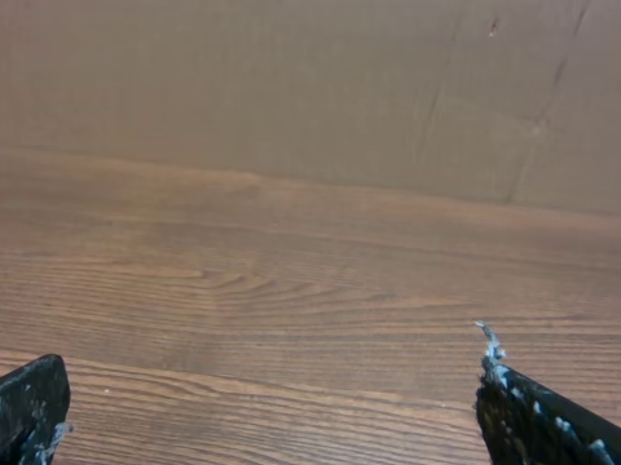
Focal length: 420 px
nearer the camera? the surface at (488, 193) or the surface at (435, 348)
Options: the surface at (488, 193) | the surface at (435, 348)
the surface at (435, 348)
camera to the brown cardboard wall located at (251, 89) distance pls
Options: 0.565 metres | 0.271 metres
0.565 metres
closer one? the surface at (26, 317) / the surface at (65, 76)
Options: the surface at (26, 317) | the surface at (65, 76)
the surface at (26, 317)
